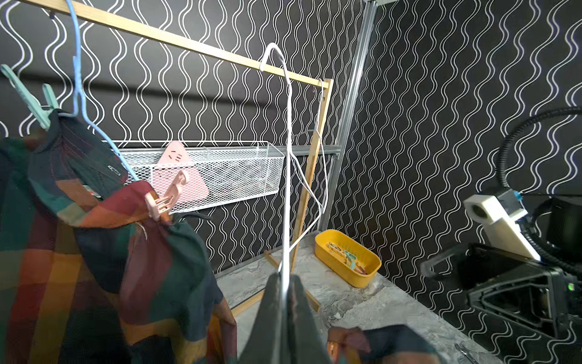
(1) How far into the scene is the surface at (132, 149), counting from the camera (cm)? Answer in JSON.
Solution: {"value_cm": 44.4}
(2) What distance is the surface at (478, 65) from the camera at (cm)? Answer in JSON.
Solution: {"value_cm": 57.9}
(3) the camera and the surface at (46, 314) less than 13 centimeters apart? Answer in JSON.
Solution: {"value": false}
